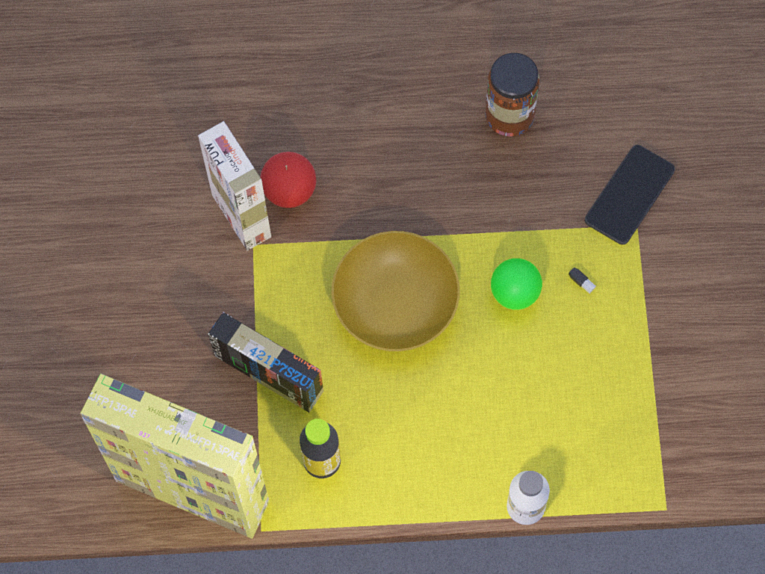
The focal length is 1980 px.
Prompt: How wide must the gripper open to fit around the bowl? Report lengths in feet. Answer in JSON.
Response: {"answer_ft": 0.6}

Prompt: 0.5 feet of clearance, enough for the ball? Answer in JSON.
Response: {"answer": true}

